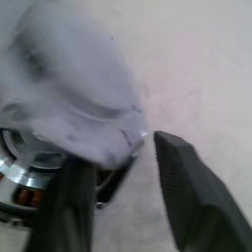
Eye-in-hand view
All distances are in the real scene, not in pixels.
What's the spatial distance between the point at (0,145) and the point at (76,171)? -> Approx. 5.3cm
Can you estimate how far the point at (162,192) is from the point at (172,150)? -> Approx. 1.9cm
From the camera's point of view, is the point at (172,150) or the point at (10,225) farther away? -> The point at (10,225)
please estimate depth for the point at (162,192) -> Approx. 8.4cm
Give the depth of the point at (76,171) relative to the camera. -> Approx. 6.6cm
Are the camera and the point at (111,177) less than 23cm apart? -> Yes
